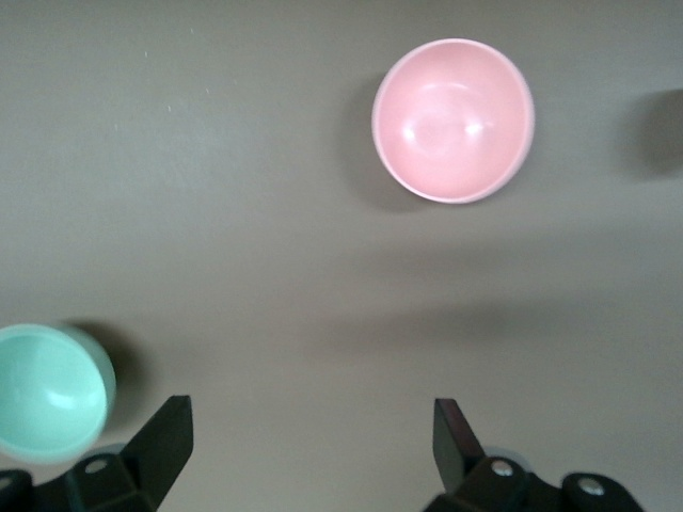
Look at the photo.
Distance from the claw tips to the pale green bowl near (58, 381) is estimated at 403mm.
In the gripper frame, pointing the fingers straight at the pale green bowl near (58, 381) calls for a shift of 289mm to the left and 102mm down.
